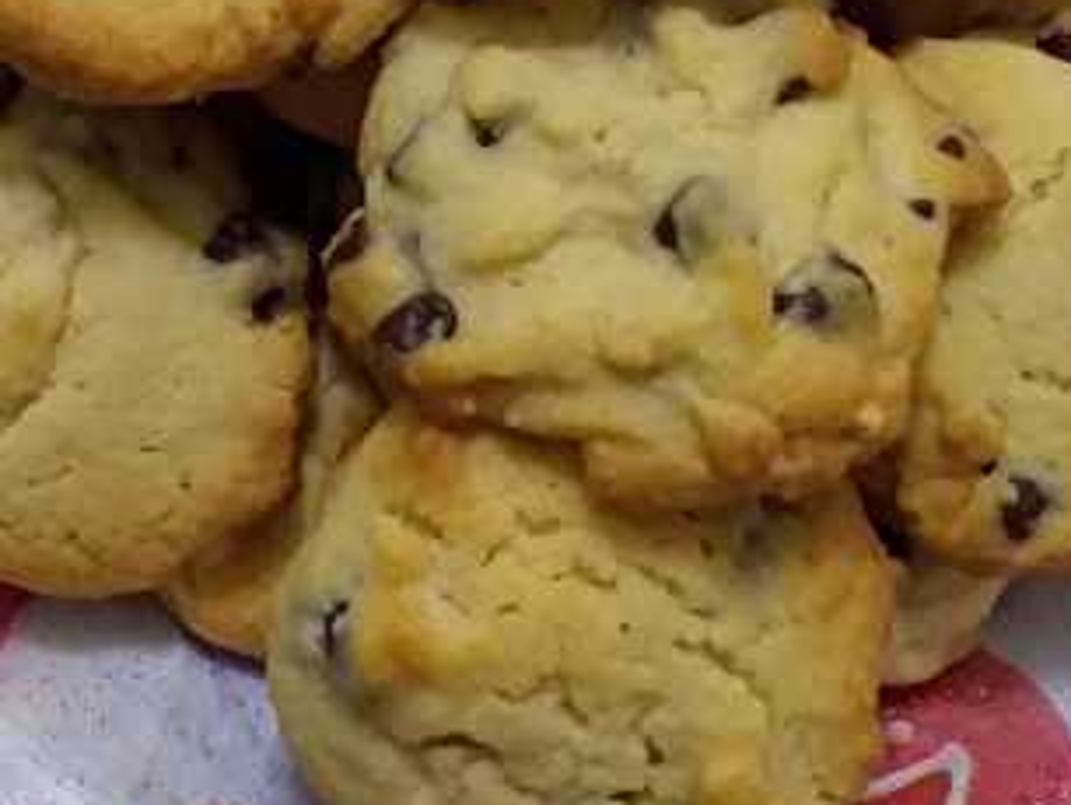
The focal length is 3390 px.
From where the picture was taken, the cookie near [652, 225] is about 38.8 centimeters away.
